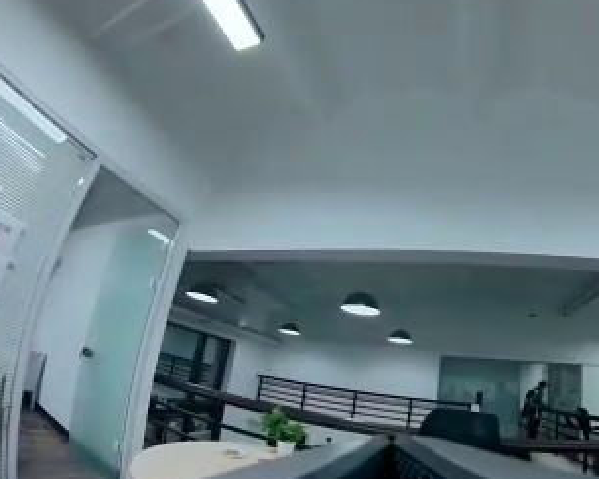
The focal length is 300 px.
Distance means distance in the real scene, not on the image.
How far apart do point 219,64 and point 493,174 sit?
2.601m

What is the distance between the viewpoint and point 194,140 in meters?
2.994

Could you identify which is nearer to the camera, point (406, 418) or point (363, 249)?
point (363, 249)

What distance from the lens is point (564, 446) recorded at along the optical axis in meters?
1.139

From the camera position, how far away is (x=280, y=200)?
274.4cm

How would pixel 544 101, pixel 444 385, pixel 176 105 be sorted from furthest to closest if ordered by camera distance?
pixel 444 385
pixel 176 105
pixel 544 101

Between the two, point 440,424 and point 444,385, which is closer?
point 440,424

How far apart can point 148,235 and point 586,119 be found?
417.4cm

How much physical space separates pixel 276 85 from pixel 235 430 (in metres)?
3.005

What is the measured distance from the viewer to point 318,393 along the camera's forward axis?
757.8 centimetres

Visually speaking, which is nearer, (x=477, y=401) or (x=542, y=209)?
(x=542, y=209)

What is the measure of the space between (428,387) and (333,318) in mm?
3174

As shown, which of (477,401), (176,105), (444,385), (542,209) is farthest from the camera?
(444,385)

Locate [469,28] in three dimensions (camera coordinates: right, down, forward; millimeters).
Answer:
(1220, -1761, 1921)

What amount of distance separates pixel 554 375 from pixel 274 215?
7491 millimetres

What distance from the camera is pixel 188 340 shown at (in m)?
7.882

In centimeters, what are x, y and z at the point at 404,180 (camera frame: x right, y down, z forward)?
(80.9, -48.9, 226.0)

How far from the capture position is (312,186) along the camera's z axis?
8.713 feet

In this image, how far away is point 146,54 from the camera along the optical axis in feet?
8.018

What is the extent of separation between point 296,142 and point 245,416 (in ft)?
23.789

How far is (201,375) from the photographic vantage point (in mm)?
7739

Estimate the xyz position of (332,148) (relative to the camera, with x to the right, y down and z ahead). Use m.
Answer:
(0.279, -0.850, 2.782)

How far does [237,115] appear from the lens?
3210 millimetres
